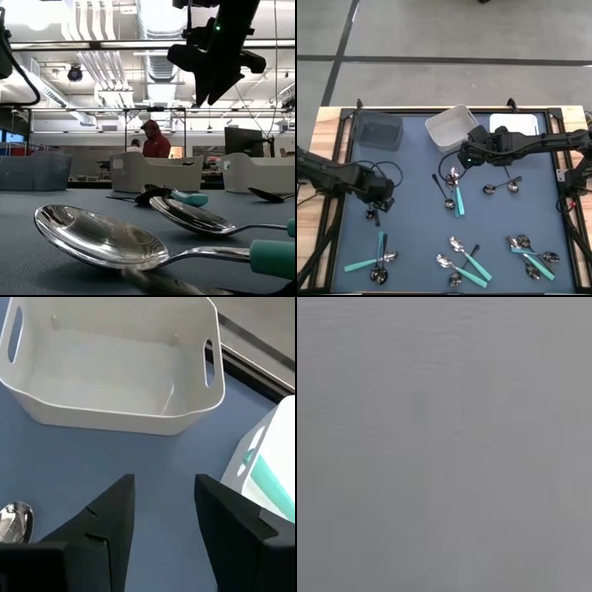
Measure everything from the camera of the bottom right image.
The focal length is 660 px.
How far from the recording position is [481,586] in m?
0.112

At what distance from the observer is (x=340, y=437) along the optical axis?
96 mm

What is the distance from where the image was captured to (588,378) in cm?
10.8

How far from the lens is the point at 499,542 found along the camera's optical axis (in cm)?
11.1

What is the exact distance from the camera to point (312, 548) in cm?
9.8

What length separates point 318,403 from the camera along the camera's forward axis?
0.306 feet

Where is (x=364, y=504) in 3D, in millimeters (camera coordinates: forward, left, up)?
(100, 12, -9)

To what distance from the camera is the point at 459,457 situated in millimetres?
104

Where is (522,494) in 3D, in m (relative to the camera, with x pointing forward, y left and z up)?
(0.109, -0.012, -0.008)

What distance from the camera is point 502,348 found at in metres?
0.102

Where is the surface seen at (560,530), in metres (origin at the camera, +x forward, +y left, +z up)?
(0.114, -0.019, -0.015)

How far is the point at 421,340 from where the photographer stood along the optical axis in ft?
0.318
